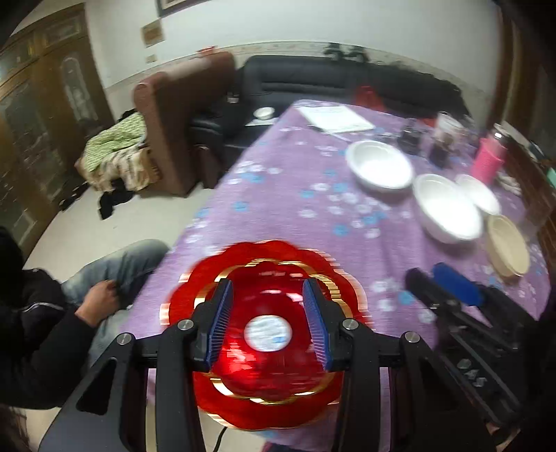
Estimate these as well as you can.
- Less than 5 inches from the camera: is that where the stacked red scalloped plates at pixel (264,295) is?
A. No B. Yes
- A. No
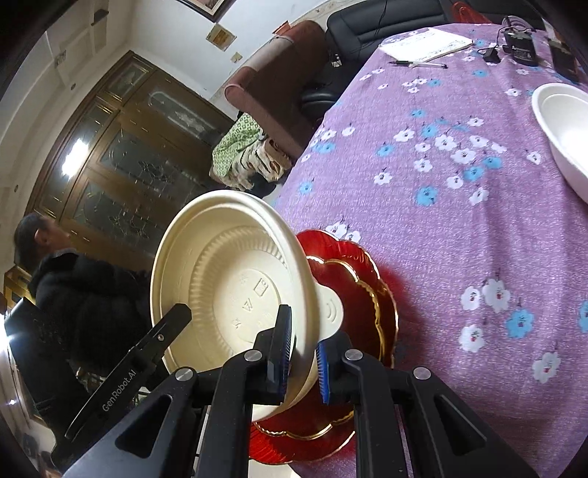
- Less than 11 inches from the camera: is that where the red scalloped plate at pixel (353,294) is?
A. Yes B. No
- A. Yes
